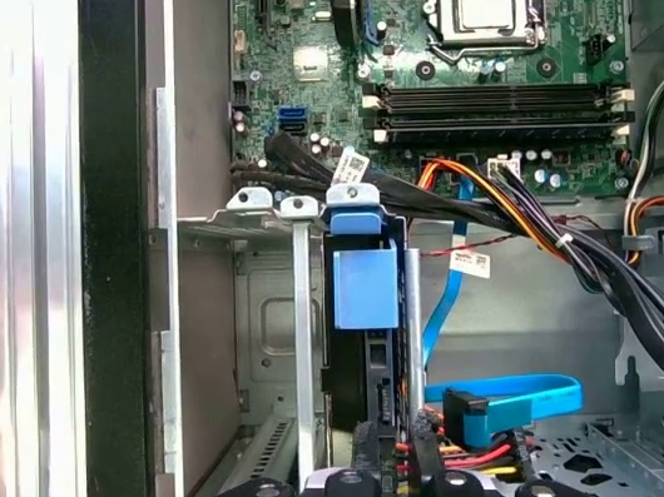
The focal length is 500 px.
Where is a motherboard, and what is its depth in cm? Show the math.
Pixel: (405, 54)
Edge pixels: (232, 70), (625, 70)
Apparent span = 625 − 232 = 393 px
True span ≈ 24.2 cm
Distance from the camera = focal length × true span ÷ apparent span = 500 × 24.2 ÷ 393 = 30.8 cm
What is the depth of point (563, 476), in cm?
25.6
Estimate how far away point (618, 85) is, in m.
0.295
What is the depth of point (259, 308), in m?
0.318
